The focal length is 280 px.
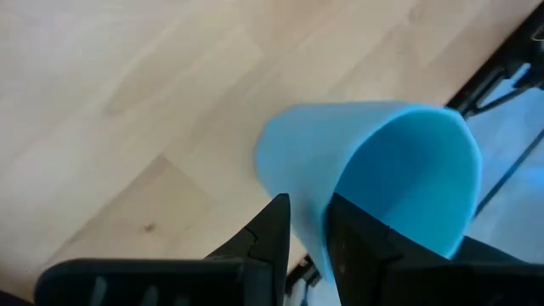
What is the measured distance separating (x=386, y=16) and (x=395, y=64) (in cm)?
3.6

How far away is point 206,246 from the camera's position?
0.619ft

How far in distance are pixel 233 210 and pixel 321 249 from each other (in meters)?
0.110

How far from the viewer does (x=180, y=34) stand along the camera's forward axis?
0.148 m

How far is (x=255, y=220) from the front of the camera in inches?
3.05

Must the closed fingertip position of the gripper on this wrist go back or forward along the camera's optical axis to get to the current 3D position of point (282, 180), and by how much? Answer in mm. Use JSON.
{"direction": "forward", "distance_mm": 26}

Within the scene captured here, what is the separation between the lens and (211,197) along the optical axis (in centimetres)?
18.1

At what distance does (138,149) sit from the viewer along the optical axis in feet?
0.509

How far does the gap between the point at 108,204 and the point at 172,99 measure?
7.0 cm

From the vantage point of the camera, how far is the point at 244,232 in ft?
0.229

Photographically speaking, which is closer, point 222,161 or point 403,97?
point 222,161

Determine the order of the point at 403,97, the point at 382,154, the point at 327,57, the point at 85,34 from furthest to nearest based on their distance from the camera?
the point at 403,97, the point at 327,57, the point at 382,154, the point at 85,34

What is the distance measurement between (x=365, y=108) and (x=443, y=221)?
0.068m

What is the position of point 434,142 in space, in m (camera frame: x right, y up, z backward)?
(0.077, 0.006, -0.131)

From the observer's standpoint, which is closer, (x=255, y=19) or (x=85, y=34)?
(x=85, y=34)

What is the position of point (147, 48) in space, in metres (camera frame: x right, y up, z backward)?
(-0.067, 0.056, -0.144)

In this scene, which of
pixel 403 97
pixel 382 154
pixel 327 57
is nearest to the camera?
pixel 382 154

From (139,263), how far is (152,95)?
13.5 centimetres

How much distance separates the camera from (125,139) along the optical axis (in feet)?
0.496

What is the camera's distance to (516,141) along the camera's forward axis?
0.307 metres

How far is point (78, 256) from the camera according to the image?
0.514ft

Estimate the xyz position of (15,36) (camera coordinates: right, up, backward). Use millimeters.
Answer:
(-116, 53, -123)

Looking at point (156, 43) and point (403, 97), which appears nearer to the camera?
point (156, 43)

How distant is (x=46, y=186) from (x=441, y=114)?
0.193 metres

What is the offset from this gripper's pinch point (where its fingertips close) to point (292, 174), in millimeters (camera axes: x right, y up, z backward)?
(-2, 11, -15)

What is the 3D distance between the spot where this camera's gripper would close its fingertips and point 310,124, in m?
0.044

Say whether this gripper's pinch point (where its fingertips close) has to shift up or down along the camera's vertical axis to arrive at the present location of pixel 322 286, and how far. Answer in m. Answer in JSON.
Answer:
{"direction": "down", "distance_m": 0.095}
